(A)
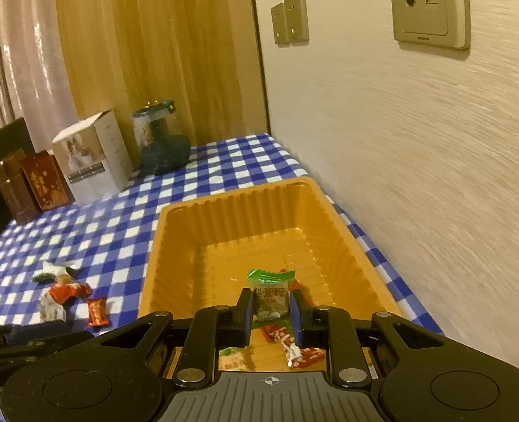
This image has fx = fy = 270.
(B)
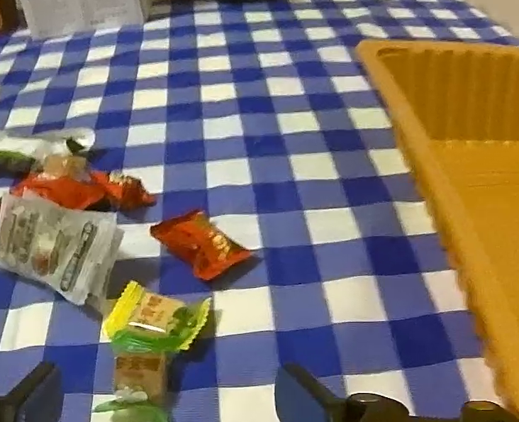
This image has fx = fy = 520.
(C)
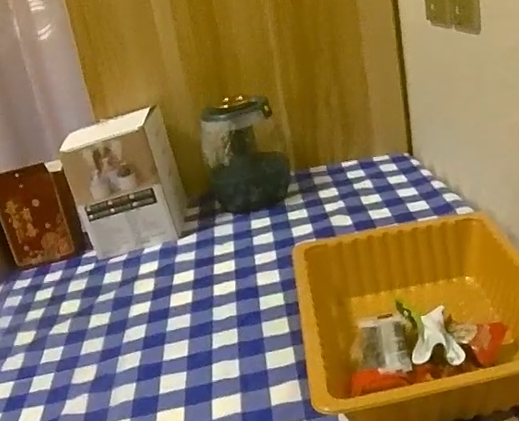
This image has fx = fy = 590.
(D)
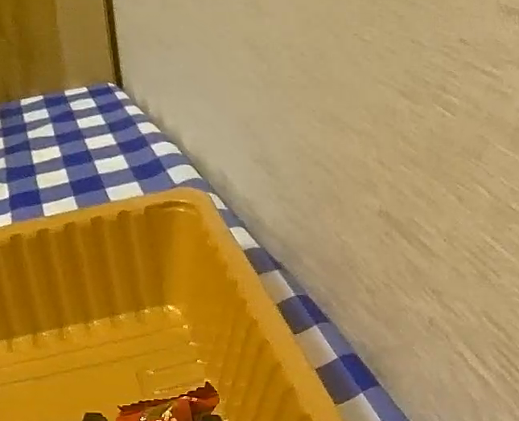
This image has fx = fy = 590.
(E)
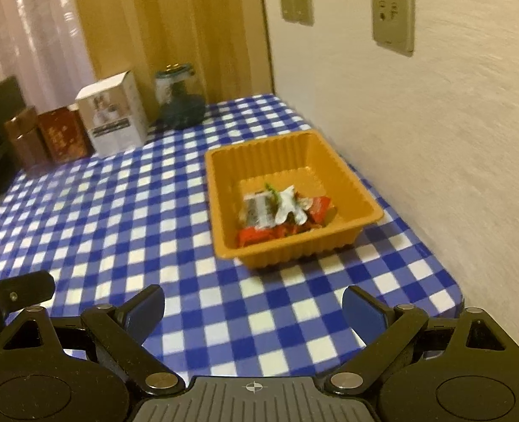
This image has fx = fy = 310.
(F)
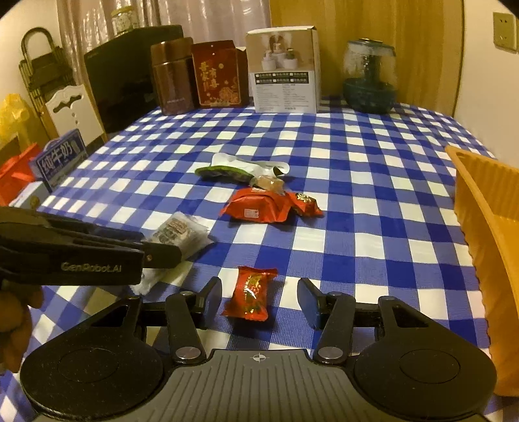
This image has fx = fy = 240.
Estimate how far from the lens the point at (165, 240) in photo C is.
around 89 centimeters
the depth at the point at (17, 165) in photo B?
around 34 centimeters
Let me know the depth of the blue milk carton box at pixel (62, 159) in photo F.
around 64 centimeters
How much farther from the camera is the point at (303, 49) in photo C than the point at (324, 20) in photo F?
55 centimeters
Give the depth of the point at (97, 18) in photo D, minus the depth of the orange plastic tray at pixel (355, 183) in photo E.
25 centimeters
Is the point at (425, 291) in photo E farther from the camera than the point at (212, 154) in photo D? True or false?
false
